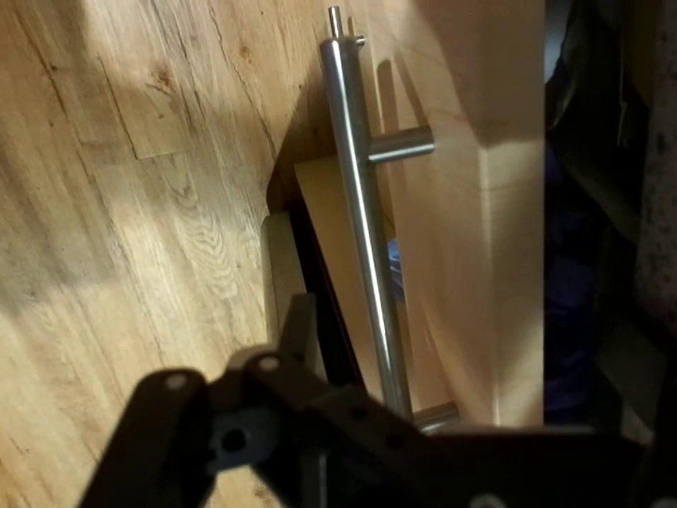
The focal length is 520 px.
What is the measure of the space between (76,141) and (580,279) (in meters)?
0.872

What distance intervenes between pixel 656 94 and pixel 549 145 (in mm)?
87

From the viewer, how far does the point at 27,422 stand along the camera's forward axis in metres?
1.077

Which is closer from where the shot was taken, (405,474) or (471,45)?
(405,474)

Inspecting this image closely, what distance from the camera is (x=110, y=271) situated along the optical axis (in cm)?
97.7

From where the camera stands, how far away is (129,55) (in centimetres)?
83.5

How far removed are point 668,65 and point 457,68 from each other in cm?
4.9

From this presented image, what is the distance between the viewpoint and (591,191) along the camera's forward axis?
8.13 inches

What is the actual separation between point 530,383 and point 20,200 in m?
0.955

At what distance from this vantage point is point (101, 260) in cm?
96.5

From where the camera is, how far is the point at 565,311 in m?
0.222

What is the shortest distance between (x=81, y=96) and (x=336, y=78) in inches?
32.60

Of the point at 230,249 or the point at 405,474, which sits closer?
the point at 405,474

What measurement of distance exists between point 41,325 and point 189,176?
16.04 inches

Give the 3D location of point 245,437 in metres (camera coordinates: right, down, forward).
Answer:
(-0.021, 0.041, 0.116)

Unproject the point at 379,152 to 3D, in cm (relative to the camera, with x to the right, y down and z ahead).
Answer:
(1.4, -3.3, 17.0)

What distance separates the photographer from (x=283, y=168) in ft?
3.130

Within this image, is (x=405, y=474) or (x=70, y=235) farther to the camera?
(x=70, y=235)

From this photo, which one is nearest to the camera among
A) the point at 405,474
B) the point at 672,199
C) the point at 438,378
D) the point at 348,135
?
the point at 405,474

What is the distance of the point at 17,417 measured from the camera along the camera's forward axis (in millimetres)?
1069

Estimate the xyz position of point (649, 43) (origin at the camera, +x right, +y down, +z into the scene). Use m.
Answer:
(0.114, -0.077, 0.187)

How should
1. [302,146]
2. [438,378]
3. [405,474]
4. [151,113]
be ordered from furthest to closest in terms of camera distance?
[302,146] → [151,113] → [438,378] → [405,474]

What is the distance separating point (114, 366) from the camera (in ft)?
3.474
